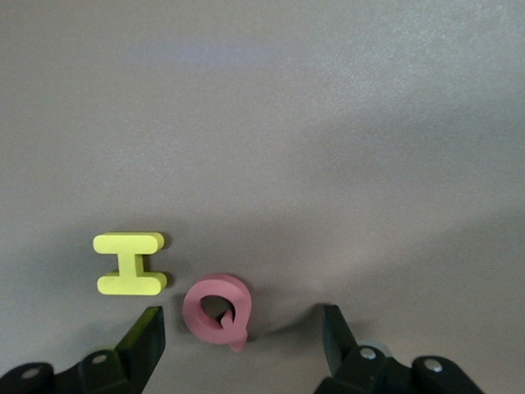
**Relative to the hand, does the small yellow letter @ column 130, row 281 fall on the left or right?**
Left

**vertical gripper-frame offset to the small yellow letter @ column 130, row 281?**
23 mm up

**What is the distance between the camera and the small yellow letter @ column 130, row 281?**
148 mm

